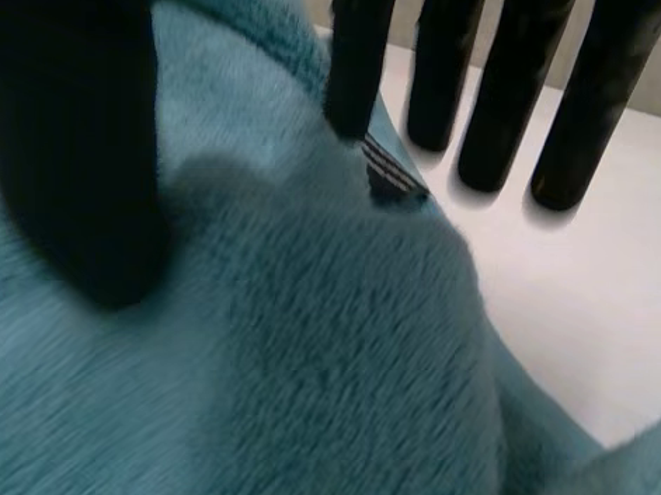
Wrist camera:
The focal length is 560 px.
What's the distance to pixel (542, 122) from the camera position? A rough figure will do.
60 cm

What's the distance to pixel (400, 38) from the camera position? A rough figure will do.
80 cm

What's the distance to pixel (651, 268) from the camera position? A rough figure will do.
38 cm

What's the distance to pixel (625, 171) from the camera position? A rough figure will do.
50 cm

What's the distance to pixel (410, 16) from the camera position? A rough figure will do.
78 cm

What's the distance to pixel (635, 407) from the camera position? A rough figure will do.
30 cm

